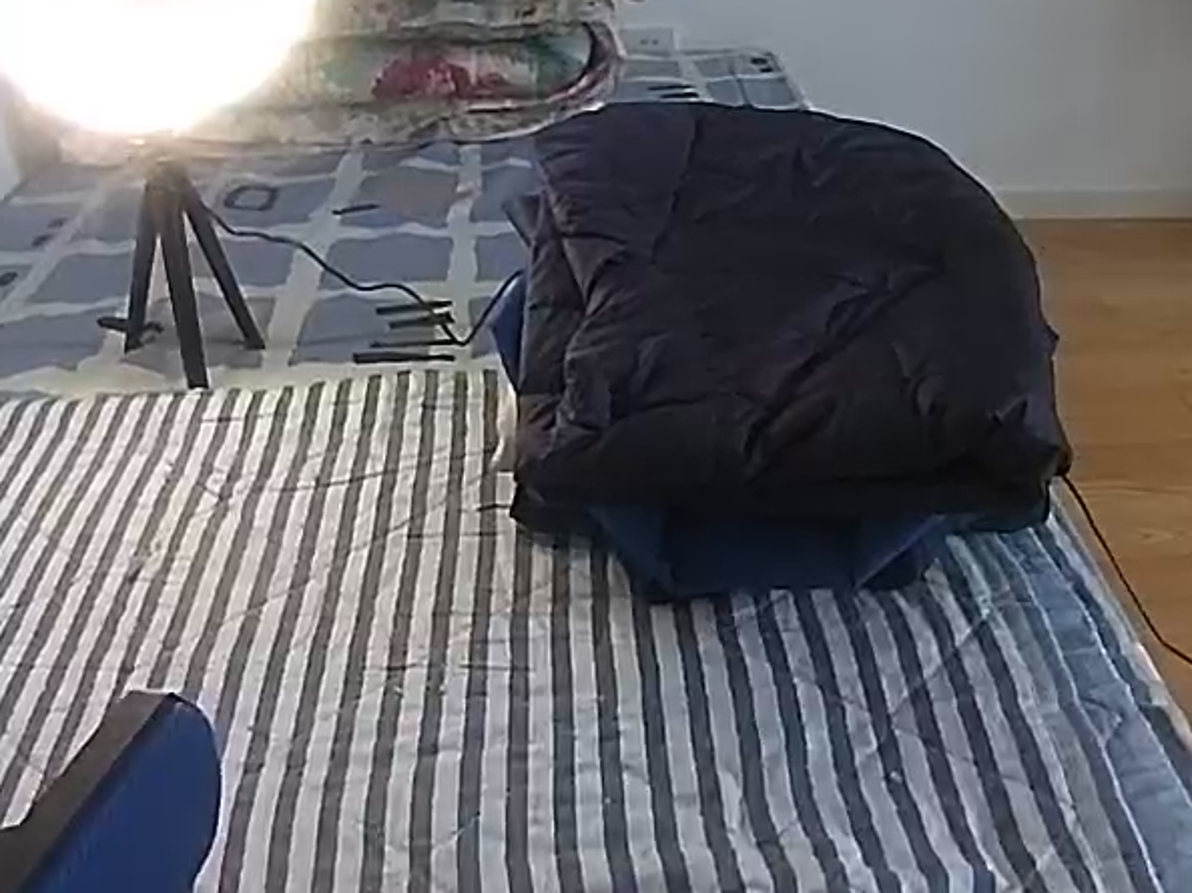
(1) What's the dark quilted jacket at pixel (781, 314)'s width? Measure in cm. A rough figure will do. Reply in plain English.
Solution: The dark quilted jacket at pixel (781, 314) measures 29 cm across.
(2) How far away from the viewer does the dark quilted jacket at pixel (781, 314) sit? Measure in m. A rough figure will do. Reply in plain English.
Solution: Measured from the camera, the dark quilted jacket at pixel (781, 314) is 0.66 m away.
